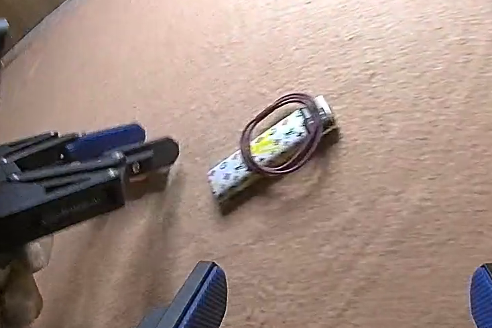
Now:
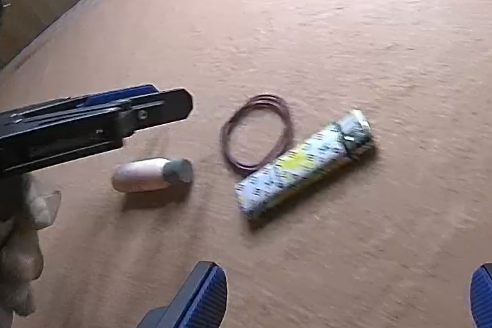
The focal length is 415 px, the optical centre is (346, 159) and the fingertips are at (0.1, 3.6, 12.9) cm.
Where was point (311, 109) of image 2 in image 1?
[278, 98]
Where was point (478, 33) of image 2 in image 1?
[438, 22]
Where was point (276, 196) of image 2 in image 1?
[245, 179]
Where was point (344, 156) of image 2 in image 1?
[308, 140]
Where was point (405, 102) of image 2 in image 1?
[366, 88]
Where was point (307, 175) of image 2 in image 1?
[273, 158]
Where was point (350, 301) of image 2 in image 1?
[316, 278]
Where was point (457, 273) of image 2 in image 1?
[417, 249]
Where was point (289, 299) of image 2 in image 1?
[258, 278]
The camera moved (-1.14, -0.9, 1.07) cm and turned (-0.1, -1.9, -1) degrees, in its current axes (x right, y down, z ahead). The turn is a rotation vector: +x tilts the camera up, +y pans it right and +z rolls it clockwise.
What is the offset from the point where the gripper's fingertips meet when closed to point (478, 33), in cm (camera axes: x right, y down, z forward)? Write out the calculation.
Match in image 1: (438, 22)
Lens distortion: too large to triangulate
Depth ≈ 22.1 cm
Right of the camera ≈ 7.5 cm
Down from the camera ≈ -7.2 cm
Offset = (right, down, depth) - fingertips = (7.5, -7.2, 22.1) - (0.1, 3.6, 12.9) = (7.4, -10.8, 9.2) cm
Would the fingertips close on that exact spot? no
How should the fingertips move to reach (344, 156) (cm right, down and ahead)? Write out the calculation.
Match in image 1: (308, 140)
Lens distortion: small
Corrected for the turn = (308, 140) rotated by (0.1, 1.9, 1) degrees = (322, 139)
Disparity in x = 322 - 344 = -22 px
Pixels from centre = 322 - 346 = -24 px
Depth = (focal length * move right - pixels from centre * move ahead) / disparity = (415 * (-1.14) - (-24) * 1.07) / (-22) = (-473.1 - (-25.68)) / (-22) = -447.42 / (-22) = 20.3 cm
Right of the camera = (x - centre x) * depth / focal length = (344 - 346) * 20.3 / 415 = -0.1 cm
Down from the camera = (y - centre y) * depth / focal length = (156 - 159) * 20.3 / 415 = -0.1 cm
Offset = (right, down, depth) - fingertips = (-0.1, -0.1, 20.3) - (0.1, 3.6, 12.9) = (-0.2, -3.7, 7.4) cm
Would the fingertips close on that exact spot? no
